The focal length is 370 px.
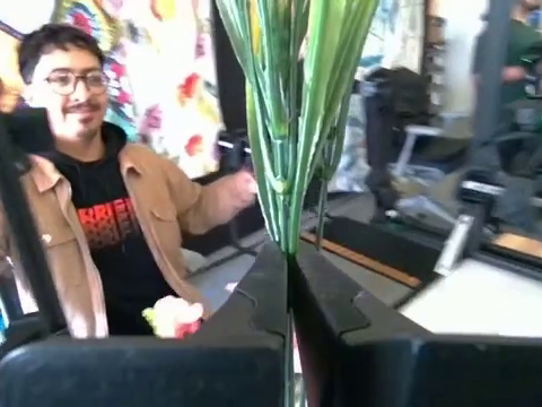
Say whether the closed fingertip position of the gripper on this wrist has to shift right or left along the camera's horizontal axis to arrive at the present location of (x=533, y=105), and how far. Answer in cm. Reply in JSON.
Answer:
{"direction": "right", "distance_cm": 34.7}

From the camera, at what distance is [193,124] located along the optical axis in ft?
6.469

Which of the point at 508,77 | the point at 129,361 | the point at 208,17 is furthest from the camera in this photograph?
the point at 208,17

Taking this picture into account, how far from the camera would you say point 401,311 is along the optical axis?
0.742 meters

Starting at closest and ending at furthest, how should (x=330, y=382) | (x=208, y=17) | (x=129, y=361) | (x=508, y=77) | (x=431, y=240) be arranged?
(x=129, y=361)
(x=330, y=382)
(x=508, y=77)
(x=431, y=240)
(x=208, y=17)

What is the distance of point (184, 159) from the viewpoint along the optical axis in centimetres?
197.0

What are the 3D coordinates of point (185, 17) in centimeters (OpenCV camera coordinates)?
(-42.4, -92.3, 177.7)

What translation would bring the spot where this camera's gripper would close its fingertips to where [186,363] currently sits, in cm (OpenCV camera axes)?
(-1.1, -0.3, -7.6)

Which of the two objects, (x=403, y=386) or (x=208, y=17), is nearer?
(x=403, y=386)

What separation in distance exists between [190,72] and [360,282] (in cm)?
150.6

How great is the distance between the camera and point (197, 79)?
1922mm

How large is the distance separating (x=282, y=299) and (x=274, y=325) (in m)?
0.010

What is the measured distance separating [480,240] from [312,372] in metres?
0.953

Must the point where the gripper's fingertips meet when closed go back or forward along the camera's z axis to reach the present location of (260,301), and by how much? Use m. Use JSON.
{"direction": "back", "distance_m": 0.040}

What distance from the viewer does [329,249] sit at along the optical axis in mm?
2543

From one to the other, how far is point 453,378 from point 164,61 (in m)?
1.946

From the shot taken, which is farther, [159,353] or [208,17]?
[208,17]

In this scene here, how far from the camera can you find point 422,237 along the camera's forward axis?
1.004 meters

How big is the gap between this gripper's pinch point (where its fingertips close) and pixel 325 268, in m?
0.025

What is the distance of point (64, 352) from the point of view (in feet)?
0.109

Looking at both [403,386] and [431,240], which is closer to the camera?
[403,386]

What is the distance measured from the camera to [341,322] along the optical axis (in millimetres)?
63

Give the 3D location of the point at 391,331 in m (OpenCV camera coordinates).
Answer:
(0.019, 0.021, 0.060)

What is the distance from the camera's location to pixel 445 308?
74.2 cm

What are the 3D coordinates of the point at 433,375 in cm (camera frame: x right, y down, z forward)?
(1.6, 1.7, 3.7)

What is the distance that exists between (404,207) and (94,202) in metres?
0.812

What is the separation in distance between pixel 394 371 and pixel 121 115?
1.835 metres
